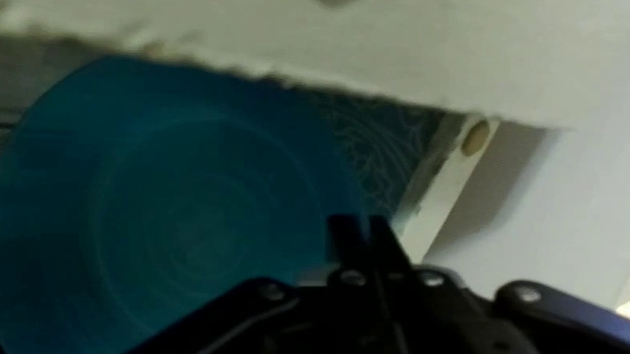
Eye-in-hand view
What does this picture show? A dim, blurry view past a black gripper shows a round blue-green dish-like object on a dark patterned surface, beside pale boards or panels.
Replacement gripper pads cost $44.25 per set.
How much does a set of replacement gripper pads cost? $44.25
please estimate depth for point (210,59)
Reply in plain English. Approximately 7.4 cm.
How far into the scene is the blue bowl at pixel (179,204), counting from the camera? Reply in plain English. The camera is 19.5 cm from the blue bowl at pixel (179,204).
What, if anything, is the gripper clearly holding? Nothing clearly visible
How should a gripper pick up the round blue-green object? Grasp it gently by its rim
